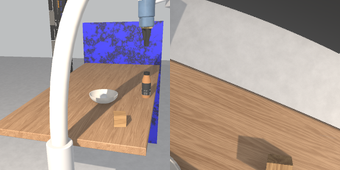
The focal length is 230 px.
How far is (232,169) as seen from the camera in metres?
0.45

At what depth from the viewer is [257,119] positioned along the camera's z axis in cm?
44.0

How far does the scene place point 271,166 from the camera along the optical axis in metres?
0.39

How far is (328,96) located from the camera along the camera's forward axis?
43.67 inches

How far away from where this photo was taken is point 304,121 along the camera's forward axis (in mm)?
431

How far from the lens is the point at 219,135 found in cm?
44.9

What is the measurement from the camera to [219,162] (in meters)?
0.45
